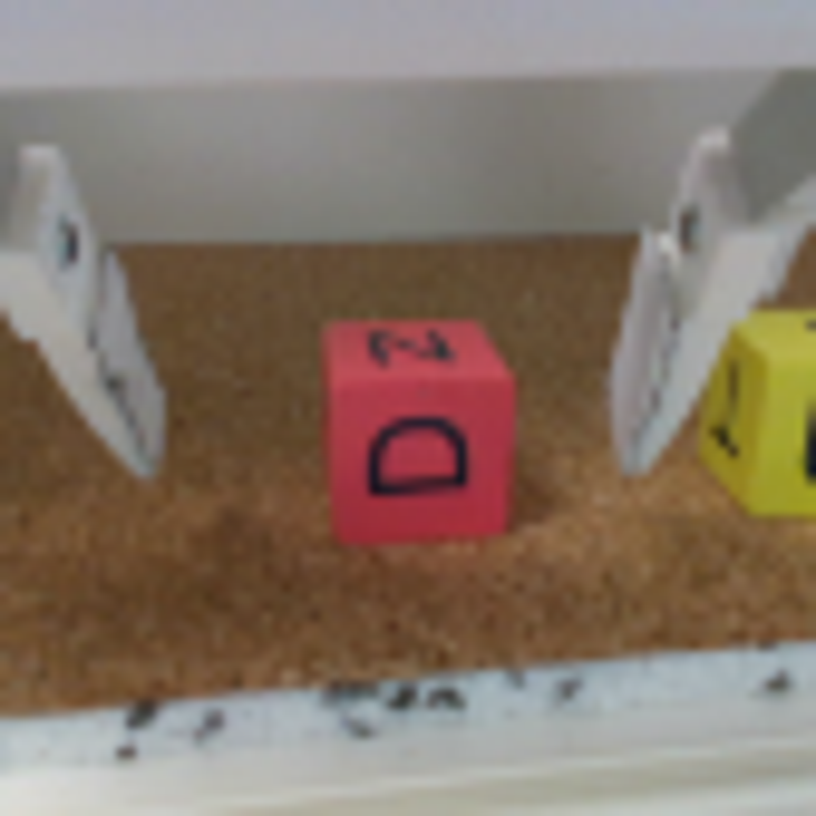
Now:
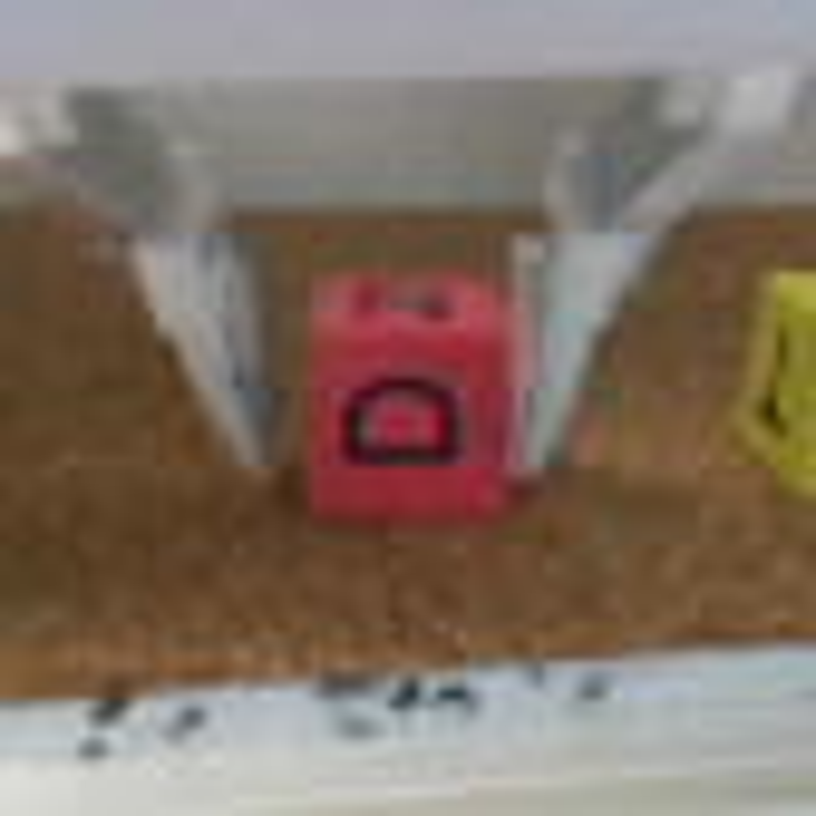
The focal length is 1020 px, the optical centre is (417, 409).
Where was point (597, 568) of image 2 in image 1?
[570, 582]
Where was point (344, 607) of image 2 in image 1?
[346, 622]
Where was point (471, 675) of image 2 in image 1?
[460, 680]
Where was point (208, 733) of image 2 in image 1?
[228, 735]
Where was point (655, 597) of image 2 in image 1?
[622, 607]
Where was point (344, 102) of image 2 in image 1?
[328, 140]
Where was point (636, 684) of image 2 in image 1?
[605, 685]
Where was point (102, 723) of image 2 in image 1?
[134, 729]
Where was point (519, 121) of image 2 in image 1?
[495, 155]
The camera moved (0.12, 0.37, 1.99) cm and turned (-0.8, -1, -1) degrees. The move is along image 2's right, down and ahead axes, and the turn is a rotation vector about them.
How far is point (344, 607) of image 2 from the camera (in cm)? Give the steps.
Same point in image 1: (346, 622)
Lens distortion: small
With the camera's turn undone = (346, 622) rotated by (0.8, 1, 1) degrees = (360, 606)
Shift in x = 360 − 344 = 16 px
Pixels from centre = 360 − 417 = -57 px
Depth = (focal length × move right − pixels from centre × move ahead) ÷ shift = (1020 × 0.12 − (-57) × 1.99) ÷ 16 = (122.4 − (-113.43)) ÷ 16 = 235.83 ÷ 16 = 14.7 cm
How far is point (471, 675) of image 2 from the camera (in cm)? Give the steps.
Same point in image 1: (460, 680)
Lens distortion: small
With the camera's turn undone = (460, 680) rotated by (0.8, 1, 1) degrees = (473, 666)
Shift in y = 666 − 675 = -9 px, too small to triangulate
Depth ≈ 14.8 cm
